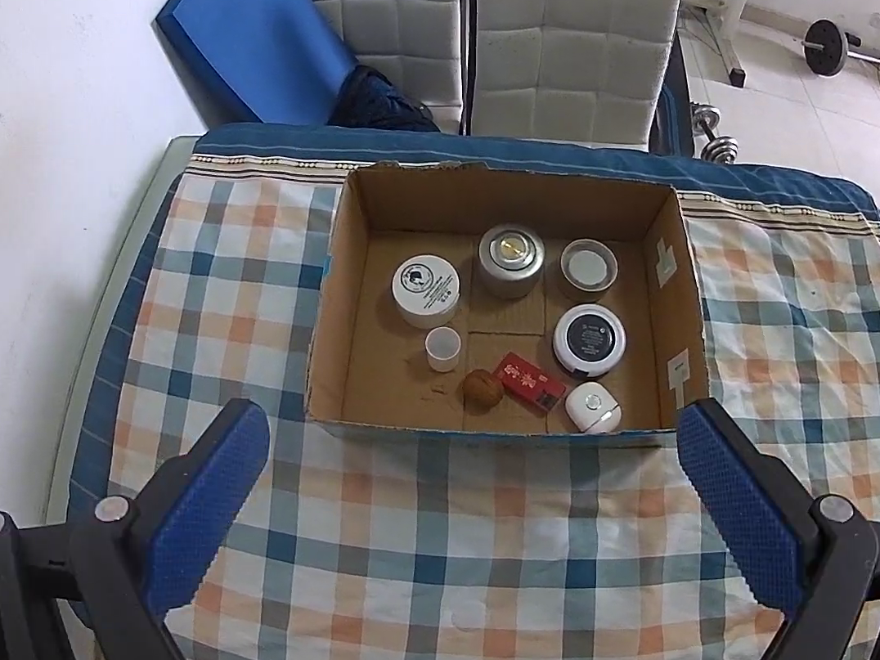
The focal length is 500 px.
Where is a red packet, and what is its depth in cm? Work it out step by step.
Position in the image: (523, 380)
Edges: (499, 364), (558, 403)
Size in pixels = √((558 - 499)² + (403 - 364)²) = 71 px
True size ≈ 7.1 cm
Distance = focal length × true size / size in pixels = 500 × 7.1 / 71 = 50.0 cm
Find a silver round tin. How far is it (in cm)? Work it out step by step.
Position in the image: (509, 255)
Edges: (507, 298), (512, 224)
Size in pixels = √((512 - 507)² + (298 - 224)²) = 74 px
True size ≈ 7.7 cm
Distance = focal length × true size / size in pixels = 500 × 7.7 / 74 = 52.0 cm
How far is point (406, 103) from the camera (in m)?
1.063
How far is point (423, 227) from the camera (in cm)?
57.1
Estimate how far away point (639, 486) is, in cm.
44.1
